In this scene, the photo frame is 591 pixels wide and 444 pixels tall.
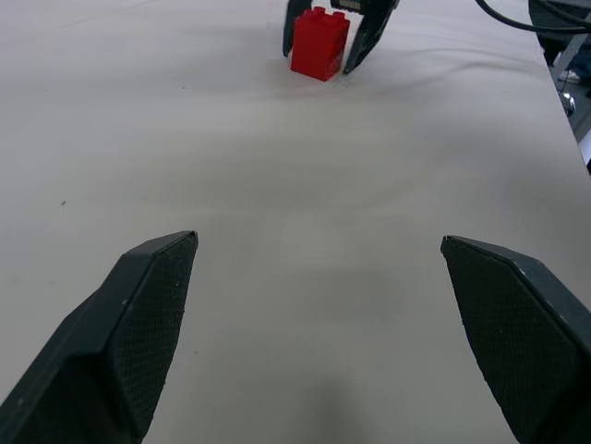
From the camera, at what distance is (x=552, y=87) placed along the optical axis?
0.330m

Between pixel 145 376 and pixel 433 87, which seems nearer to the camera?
pixel 145 376

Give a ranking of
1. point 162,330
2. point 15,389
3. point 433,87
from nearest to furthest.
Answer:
point 15,389 → point 162,330 → point 433,87

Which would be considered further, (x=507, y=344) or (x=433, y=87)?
(x=433, y=87)

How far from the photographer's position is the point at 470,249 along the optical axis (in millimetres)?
89

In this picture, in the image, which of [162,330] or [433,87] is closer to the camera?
[162,330]

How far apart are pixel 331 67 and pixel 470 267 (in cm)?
24.0

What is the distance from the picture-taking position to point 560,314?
6.1 cm

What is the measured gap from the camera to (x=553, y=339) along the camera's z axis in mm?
61

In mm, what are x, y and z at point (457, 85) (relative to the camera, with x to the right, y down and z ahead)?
(138, -118, 308)

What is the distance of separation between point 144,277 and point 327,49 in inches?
9.93

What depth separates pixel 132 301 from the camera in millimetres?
64

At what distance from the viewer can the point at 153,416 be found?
73 mm

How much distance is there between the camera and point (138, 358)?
0.065 meters

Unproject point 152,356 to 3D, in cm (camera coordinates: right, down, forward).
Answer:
(-2.8, 2.6, 7.1)

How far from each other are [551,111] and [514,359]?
31.4 cm

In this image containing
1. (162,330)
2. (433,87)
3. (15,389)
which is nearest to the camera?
(15,389)

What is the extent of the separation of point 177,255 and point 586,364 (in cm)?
8.1

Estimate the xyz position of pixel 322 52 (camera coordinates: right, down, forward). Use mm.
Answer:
(20, -129, 273)

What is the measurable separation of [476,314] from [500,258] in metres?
0.016

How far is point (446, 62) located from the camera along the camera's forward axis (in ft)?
1.091

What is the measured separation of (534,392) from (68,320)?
8.2 centimetres

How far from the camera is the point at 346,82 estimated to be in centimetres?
28.8
